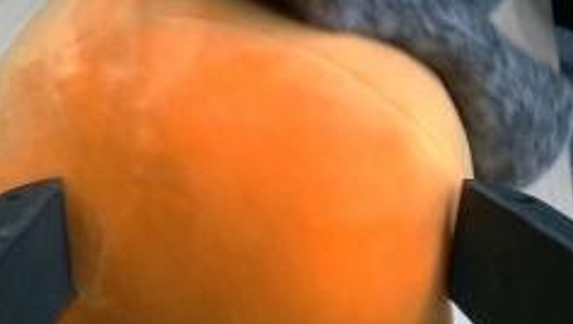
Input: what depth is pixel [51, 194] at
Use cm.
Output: 8 centimeters
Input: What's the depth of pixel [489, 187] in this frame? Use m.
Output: 0.10 meters
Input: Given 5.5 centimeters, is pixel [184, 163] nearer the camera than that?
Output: no
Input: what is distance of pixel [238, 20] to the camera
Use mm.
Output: 100 millimeters
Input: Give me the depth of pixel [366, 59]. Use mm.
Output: 110 millimeters
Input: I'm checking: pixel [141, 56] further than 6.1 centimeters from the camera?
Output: yes
